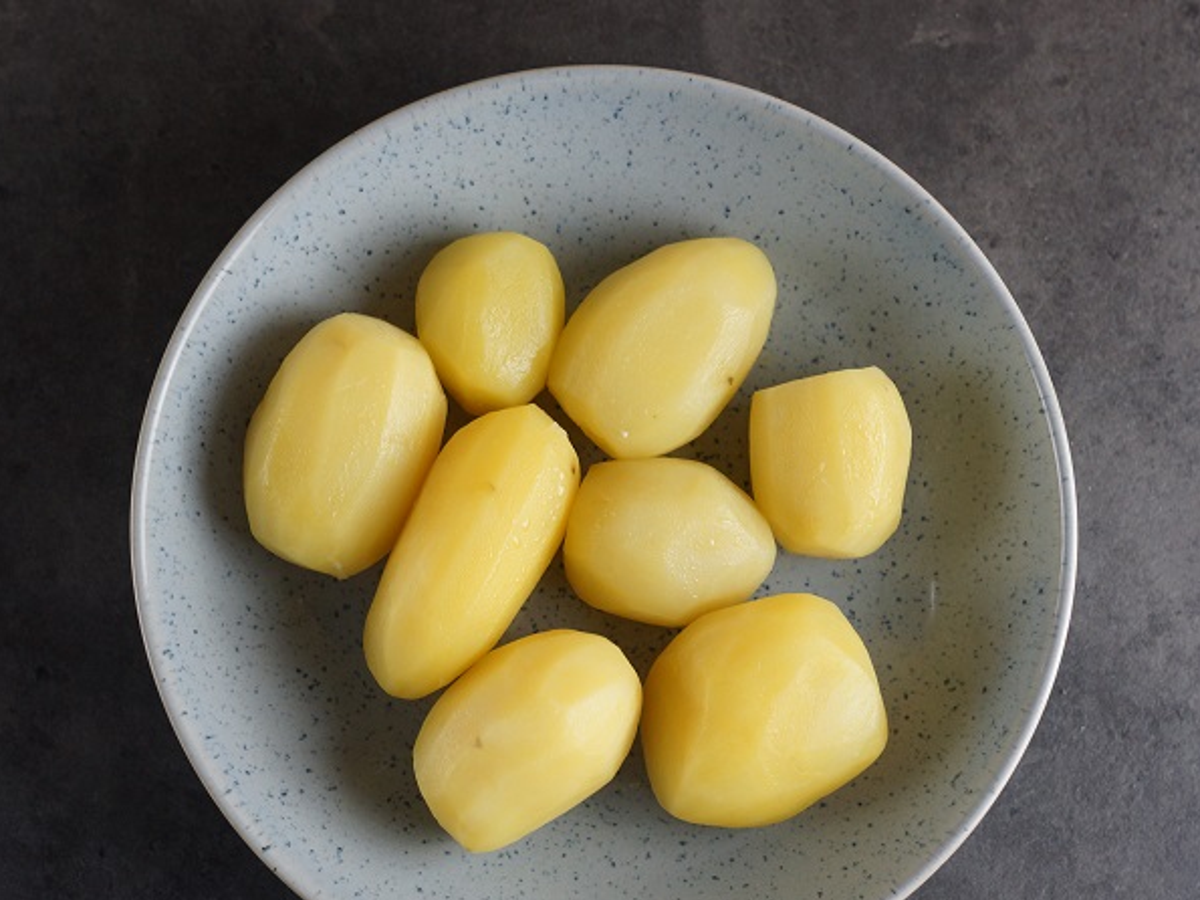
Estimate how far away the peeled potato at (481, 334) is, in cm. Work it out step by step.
Opposite edges: (486, 231), (486, 413)
Actual size: about 4.9 cm
Size in pixels = 413 - 231 = 182 px
Focal length: about 3360 px
Depth = focal length * actual size / size in pixels = 3360 * 4.9 / 182 = 90.5 cm
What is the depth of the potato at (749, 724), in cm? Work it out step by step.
Opposite edges: (640, 713), (886, 713)
Actual size: about 6.7 cm
Size in pixels = 886 - 640 = 246 px
Depth = focal length * actual size / size in pixels = 3360 * 6.7 / 246 = 91.5 cm
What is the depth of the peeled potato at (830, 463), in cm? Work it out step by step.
Opposite edges: (834, 370), (834, 559)
Actual size: about 5.1 cm
Size in pixels = 559 - 370 = 189 px
Depth = focal length * actual size / size in pixels = 3360 * 5.1 / 189 = 90.7 cm
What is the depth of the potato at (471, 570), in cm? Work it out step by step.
Opposite edges: (535, 404), (396, 698)
Actual size: about 8.9 cm
Size in pixels = sqrt((535 - 396)^2 + (698 - 404)^2) = 325 px
Depth = focal length * actual size / size in pixels = 3360 * 8.9 / 325 = 92.0 cm
